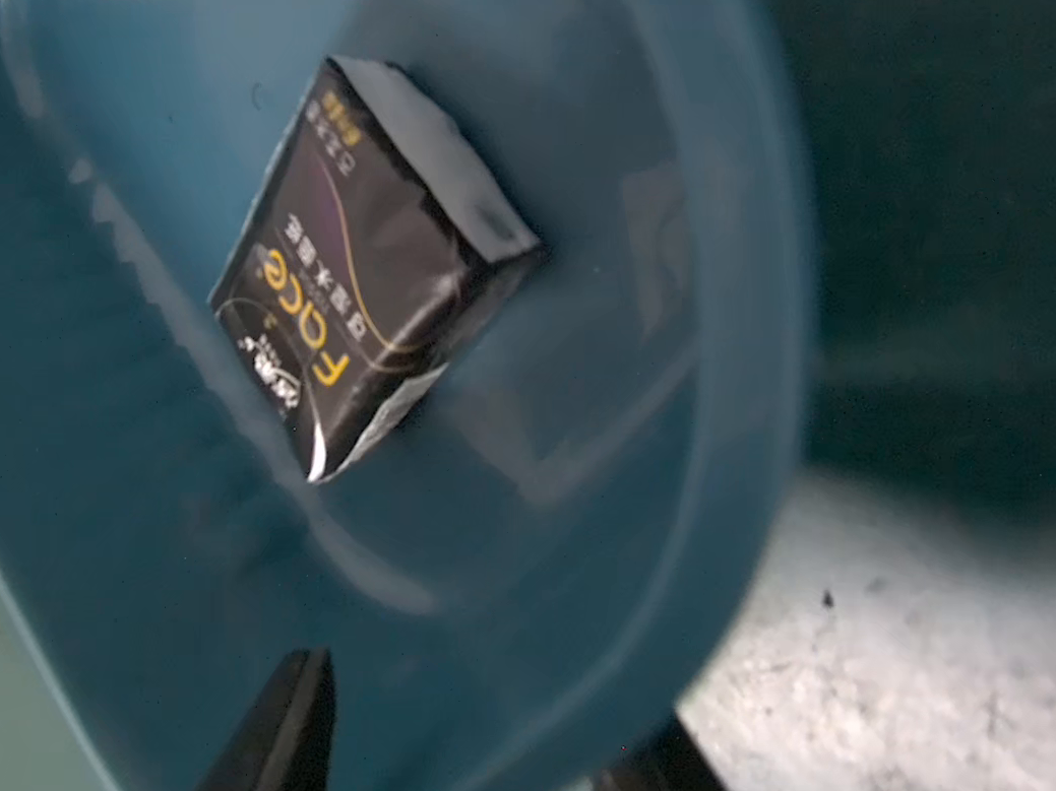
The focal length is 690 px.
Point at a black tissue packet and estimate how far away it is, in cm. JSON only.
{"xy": [384, 252], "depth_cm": 10.8}
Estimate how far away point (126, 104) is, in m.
0.180
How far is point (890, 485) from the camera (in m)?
0.096
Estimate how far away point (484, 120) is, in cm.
11.9
